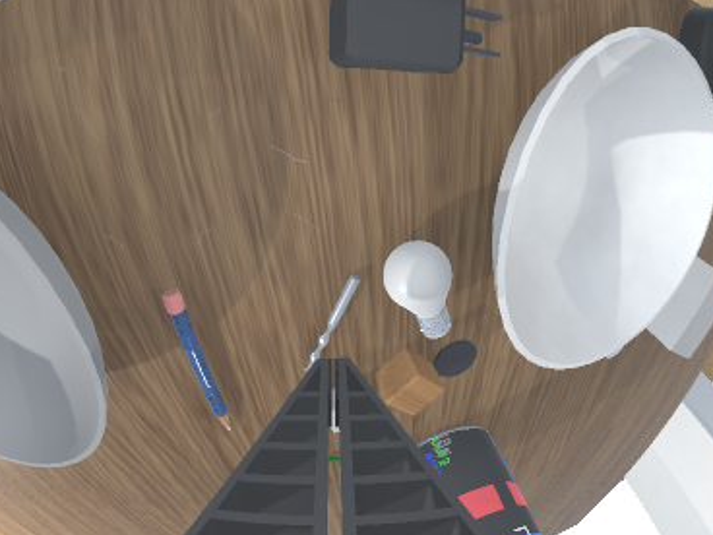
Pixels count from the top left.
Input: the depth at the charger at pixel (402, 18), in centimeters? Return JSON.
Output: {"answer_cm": 8.0}
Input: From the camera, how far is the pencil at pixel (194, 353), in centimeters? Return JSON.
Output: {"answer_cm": 14.7}
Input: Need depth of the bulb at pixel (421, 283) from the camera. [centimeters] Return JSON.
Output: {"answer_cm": 13.1}
